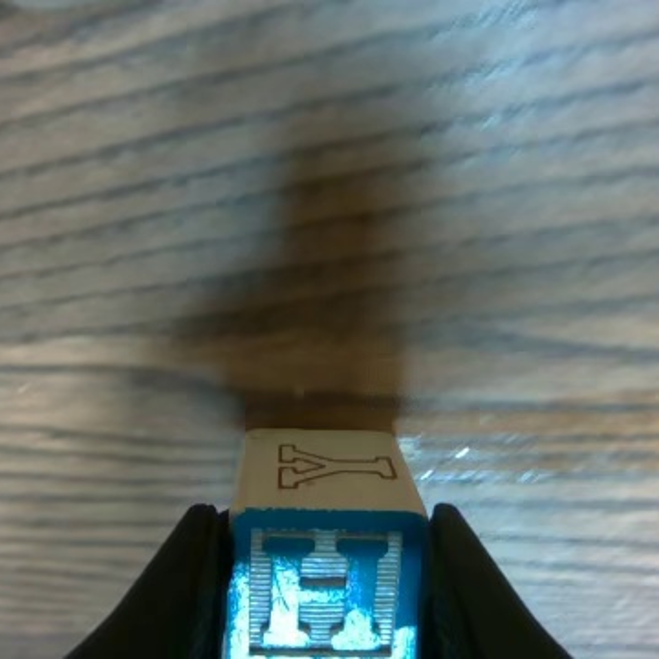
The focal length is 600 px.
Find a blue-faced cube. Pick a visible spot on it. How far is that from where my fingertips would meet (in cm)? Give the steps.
Where the fingertips would meet: pixel (299, 541), depth ~ 9.5 cm
Blue-faced cube: pixel (326, 511), depth ~ 8.2 cm
Forward = object depth - fingertip depth = 8.2 - 9.5 = -1.3 cm
Right of the fingertips ~ 0.4 cm
Down from the fingertips ~ -0.9 cm
Straight-line distance = sqrt(forward**2 + right**2 + down**2) = sqrt((-1.3)**2 + 0.4**2 + (-0.9)**2) = 1.6 cm
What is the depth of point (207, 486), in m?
0.125
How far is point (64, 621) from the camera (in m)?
0.139
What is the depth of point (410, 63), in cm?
9.9
